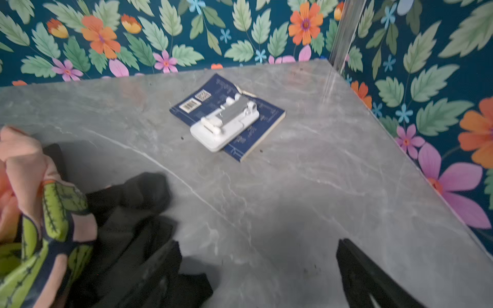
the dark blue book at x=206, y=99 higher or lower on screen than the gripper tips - higher
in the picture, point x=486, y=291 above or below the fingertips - below
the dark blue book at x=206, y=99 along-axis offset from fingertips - 29.2 cm
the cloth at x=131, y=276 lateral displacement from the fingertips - left 4.7 cm
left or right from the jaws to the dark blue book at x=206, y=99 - left
